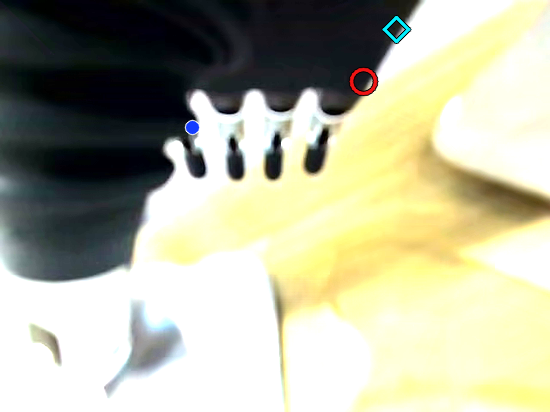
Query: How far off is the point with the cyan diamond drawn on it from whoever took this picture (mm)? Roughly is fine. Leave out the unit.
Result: 67
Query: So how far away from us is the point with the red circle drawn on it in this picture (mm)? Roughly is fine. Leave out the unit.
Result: 83
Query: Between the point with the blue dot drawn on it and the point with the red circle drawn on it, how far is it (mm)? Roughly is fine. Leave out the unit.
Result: 54
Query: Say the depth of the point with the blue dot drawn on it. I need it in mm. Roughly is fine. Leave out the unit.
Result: 69
